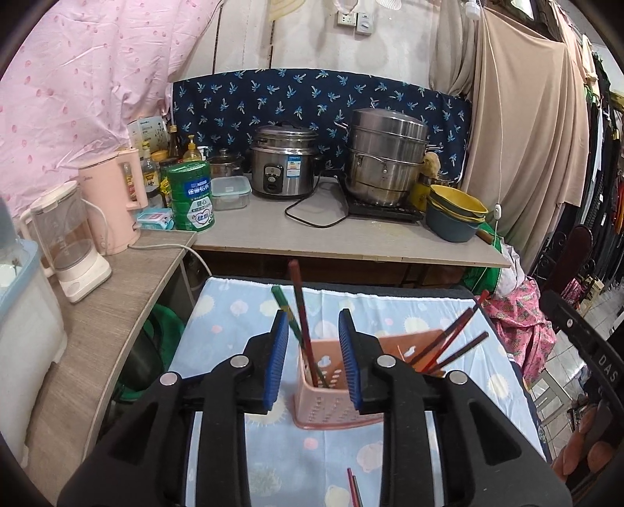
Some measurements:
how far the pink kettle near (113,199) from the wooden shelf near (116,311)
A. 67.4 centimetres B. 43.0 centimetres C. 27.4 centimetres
C.
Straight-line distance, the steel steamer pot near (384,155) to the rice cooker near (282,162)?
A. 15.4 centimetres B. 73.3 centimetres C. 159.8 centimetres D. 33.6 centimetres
D.
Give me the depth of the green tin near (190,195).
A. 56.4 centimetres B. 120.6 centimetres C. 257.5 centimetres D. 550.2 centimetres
A.
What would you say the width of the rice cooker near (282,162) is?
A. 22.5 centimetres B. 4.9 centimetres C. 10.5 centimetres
A.
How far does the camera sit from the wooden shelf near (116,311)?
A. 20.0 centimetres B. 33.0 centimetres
B.
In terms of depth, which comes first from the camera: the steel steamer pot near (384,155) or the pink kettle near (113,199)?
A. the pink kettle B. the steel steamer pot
A.
